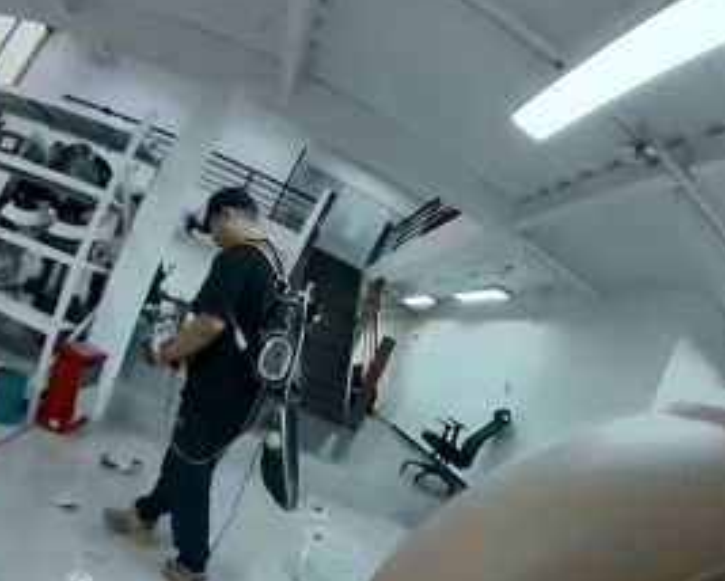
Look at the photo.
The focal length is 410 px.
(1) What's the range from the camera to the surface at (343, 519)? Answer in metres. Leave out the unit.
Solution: 2.61
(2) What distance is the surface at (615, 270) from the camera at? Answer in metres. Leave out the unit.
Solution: 3.43
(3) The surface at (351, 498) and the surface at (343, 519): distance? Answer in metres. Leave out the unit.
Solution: 0.47
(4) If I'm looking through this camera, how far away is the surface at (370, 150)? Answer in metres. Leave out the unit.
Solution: 3.25
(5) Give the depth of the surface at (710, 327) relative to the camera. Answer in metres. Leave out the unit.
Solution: 2.82
